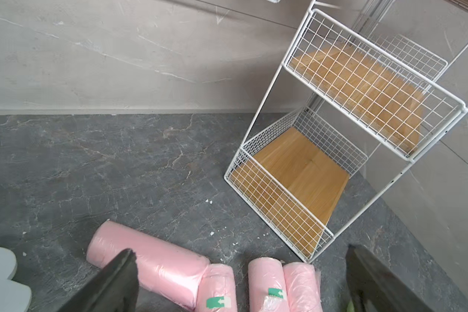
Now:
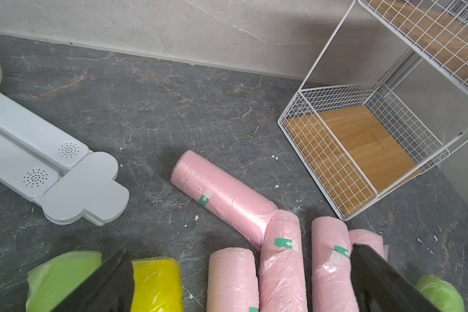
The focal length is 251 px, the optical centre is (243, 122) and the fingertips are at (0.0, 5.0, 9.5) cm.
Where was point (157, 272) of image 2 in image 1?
out of view
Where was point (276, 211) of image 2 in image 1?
[208, 267]
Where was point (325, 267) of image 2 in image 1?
out of view
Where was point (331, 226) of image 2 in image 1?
[264, 268]
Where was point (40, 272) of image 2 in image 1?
out of view
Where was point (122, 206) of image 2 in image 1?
[21, 309]
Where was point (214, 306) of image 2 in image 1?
out of view
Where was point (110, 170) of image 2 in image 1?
[5, 268]
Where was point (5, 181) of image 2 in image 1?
out of view
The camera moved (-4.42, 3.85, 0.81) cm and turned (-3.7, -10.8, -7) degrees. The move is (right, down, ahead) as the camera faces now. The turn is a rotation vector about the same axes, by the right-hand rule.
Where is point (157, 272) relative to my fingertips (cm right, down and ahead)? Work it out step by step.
In image 1: out of view, so can't triangulate
Estimated depth ~ 21.3 cm
Right of the camera ~ -7.3 cm
Down from the camera ~ 11.9 cm
Offset = (right, down, depth) - fingertips = (-7.3, 11.9, 21.3) - (0.0, 5.0, 9.5) = (-7.3, 6.9, 11.8) cm
Between the fingers? no
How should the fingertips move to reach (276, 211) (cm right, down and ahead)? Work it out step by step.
In image 1: (208, 267)
Lens distortion: small
With the camera's turn undone = (208, 267) rotated by (3.7, 10.8, 7) degrees = (240, 242)
Disparity in x = 240 - 276 = -36 px
Pixels from centre = 240 - 243 = -3 px
Depth = (focal length * move right - pixels from centre * move ahead) / disparity = (251 * (-4.42) - (-3) * 0.81) / (-36) = (-1109.42 - (-2.43)) / (-36) = -1106.99 / (-36) = 30.7 cm
Right of the camera ~ 4.1 cm
Down from the camera ~ 10.2 cm
Offset = (right, down, depth) - fingertips = (4.1, 10.2, 30.7) - (0.0, 5.0, 9.5) = (4.1, 5.2, 21.2) cm
Between the fingers? no
